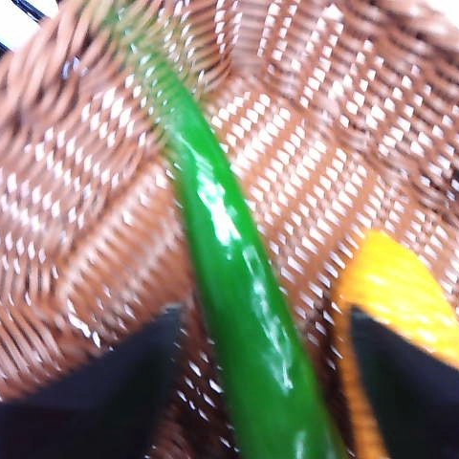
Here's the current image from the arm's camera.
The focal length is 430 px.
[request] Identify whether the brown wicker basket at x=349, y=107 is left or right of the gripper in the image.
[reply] right
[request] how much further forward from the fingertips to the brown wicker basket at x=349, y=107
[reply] about 11.3 cm
